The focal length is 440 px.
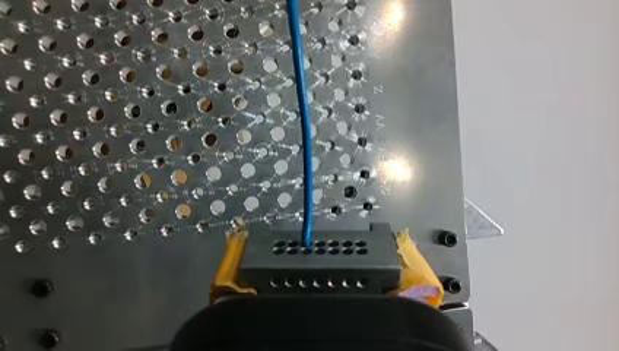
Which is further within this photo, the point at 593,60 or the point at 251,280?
the point at 593,60

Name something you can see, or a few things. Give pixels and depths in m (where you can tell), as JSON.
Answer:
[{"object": "blue cable", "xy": [304, 132]}, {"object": "dark connector", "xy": [321, 258], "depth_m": 0.114}]

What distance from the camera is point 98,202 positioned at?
252 millimetres

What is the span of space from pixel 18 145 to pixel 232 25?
137 mm

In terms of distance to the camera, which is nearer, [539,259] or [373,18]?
[373,18]

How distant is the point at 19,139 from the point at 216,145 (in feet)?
0.35

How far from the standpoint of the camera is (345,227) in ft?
0.89

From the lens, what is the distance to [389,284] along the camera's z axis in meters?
0.11

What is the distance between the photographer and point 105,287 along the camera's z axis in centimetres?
25.6

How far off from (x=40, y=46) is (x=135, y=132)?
2.65 inches

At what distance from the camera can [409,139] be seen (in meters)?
0.27

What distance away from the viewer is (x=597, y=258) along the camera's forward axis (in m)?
0.32

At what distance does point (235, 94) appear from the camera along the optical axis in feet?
0.84

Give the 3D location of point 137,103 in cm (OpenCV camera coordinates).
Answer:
(-9.8, -4.8, 25.0)

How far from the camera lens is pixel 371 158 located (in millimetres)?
268

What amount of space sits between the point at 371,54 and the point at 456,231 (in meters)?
0.12

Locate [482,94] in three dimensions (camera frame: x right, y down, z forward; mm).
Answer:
(113, -62, 291)

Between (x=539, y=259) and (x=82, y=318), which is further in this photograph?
(x=539, y=259)
